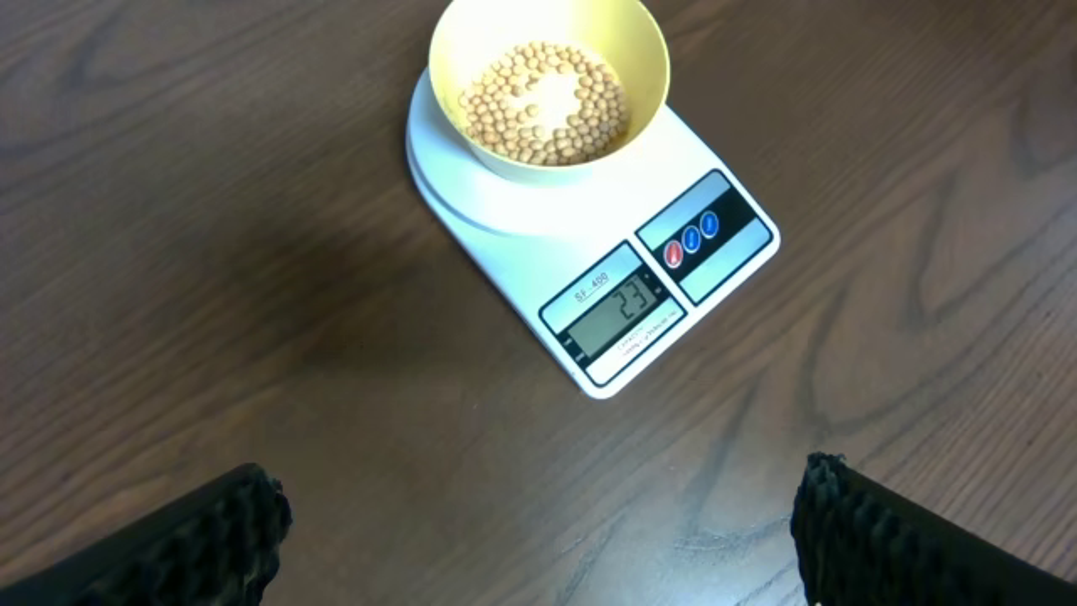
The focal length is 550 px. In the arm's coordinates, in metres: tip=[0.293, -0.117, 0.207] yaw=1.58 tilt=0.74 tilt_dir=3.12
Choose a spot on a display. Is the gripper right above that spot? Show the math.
Display: at (623, 308)
Where the gripper would land: (529, 474)
Error right in the image ~ 0.051 m
Error up in the image ~ 0.089 m
Image right, in the arm's axes = (cos(yaw), sin(yaw)) = (cos(1.58), sin(1.58)) = (-0.009, 1.000)
Image up, in the arm's axes = (-sin(yaw), cos(yaw)) = (-1.000, -0.009)
Move = error right * image right + error up * image up = 0.051 * (-0.009, 1.000) + 0.089 * (-1.000, -0.009) = (-0.089, 0.050) m
Target = tip + move = (0.293, -0.117) + (-0.089, 0.050) = (0.204, -0.067) m
Length of the move = sqrt((-0.089)**2 + 0.050**2) = 0.102 m
Lined up (within 0.02 m)? 0.102 >= 0.02, so no
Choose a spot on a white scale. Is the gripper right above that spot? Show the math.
White scale: at (615, 253)
Where the gripper would land: (529, 474)
Error right in the image ~ 0.047 m
Error up in the image ~ 0.120 m
Image right, in the arm's axes = (cos(yaw), sin(yaw)) = (cos(1.58), sin(1.58)) = (-0.009, 1.000)
Image up, in the arm's axes = (-sin(yaw), cos(yaw)) = (-1.000, -0.009)
Move = error right * image right + error up * image up = 0.047 * (-0.009, 1.000) + 0.120 * (-1.000, -0.009) = (-0.120, 0.046) m
Target = tip + move = (0.293, -0.117) + (-0.120, 0.046) = (0.173, -0.071) m
Length of the move = sqrt((-0.120)**2 + 0.046**2) = 0.129 m
Lined up (within 0.02 m)? 0.129 >= 0.02, so no
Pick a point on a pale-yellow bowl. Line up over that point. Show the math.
Pale-yellow bowl: at (608, 26)
Where the gripper would land: (529, 474)
Error right in the image ~ 0.040 m
Error up in the image ~ 0.236 m
Image right, in the arm's axes = (cos(yaw), sin(yaw)) = (cos(1.58), sin(1.58)) = (-0.009, 1.000)
Image up, in the arm's axes = (-sin(yaw), cos(yaw)) = (-1.000, -0.009)
Move = error right * image right + error up * image up = 0.040 * (-0.009, 1.000) + 0.236 * (-1.000, -0.009) = (-0.236, 0.038) m
Target = tip + move = (0.293, -0.117) + (-0.236, 0.038) = (0.057, -0.079) m
Length of the move = sqrt((-0.236)**2 + 0.038**2) = 0.239 m
Lined up already (within 0.02 m)? 0.239 >= 0.02, so no
